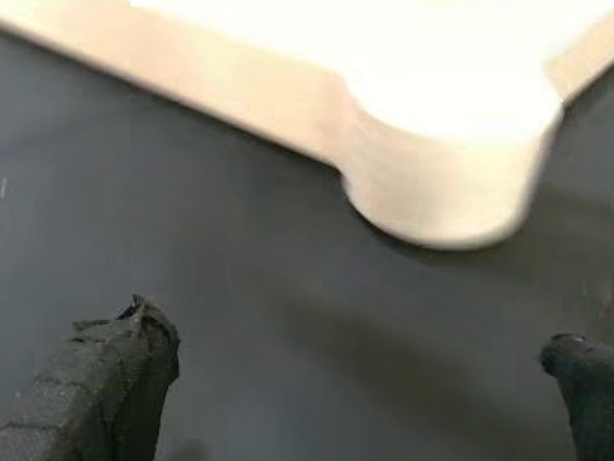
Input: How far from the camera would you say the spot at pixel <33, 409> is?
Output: 6.8 cm
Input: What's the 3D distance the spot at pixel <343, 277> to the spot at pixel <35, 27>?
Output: 21.3 cm
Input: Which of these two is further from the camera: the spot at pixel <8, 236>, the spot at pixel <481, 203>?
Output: the spot at pixel <8, 236>
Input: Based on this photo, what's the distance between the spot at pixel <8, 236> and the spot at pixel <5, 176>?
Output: 3.6 cm
